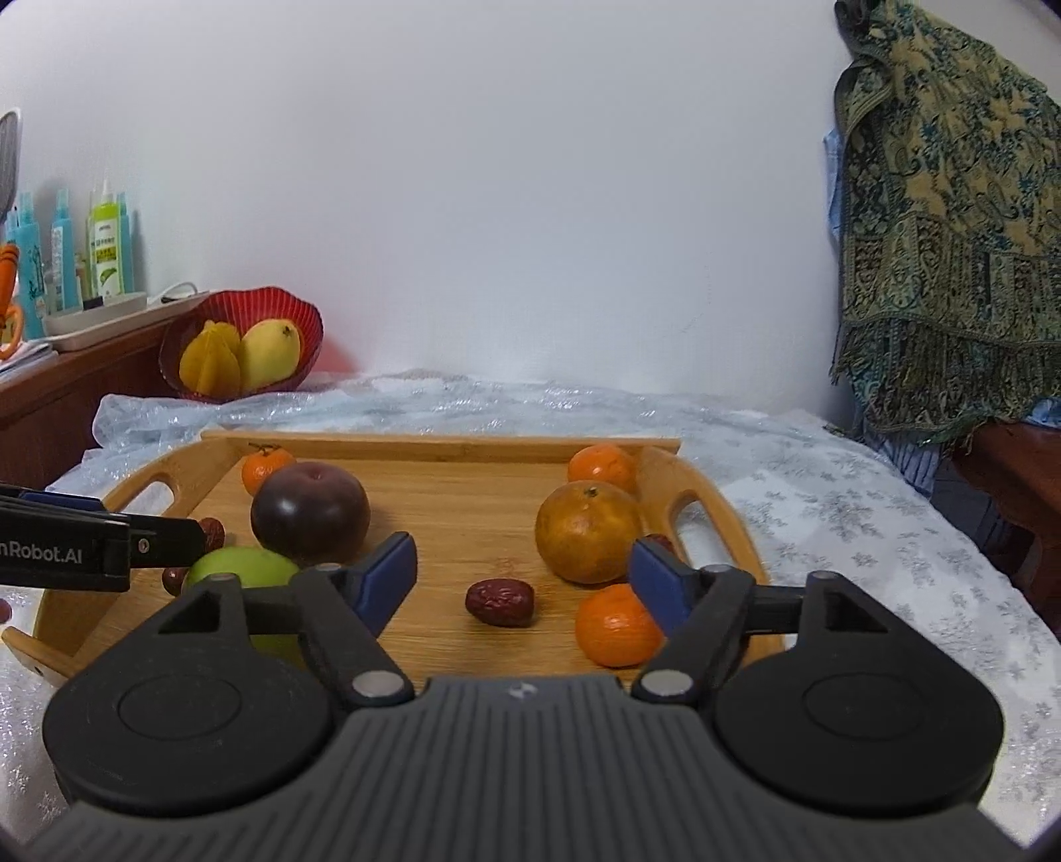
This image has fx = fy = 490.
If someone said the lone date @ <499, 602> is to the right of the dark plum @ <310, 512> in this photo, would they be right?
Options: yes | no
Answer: yes
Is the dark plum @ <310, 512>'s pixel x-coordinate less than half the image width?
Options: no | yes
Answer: yes
